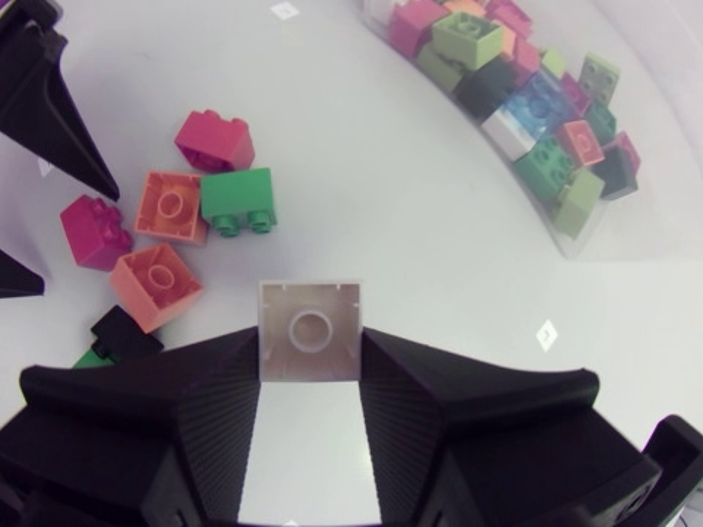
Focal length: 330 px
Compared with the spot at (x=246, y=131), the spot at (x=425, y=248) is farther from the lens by 4 cm.
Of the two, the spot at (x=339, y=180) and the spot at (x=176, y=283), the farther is the spot at (x=339, y=180).
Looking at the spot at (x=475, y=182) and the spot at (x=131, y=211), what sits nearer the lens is the spot at (x=131, y=211).
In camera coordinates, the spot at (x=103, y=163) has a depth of 11 cm.
